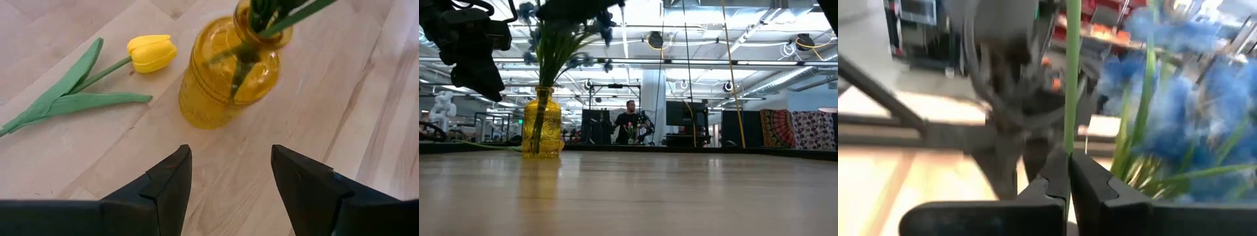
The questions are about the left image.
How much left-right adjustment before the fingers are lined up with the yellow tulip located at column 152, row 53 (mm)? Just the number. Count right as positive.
-65

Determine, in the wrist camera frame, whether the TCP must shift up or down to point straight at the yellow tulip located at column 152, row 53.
up

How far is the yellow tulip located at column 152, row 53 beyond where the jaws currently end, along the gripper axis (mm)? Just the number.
108

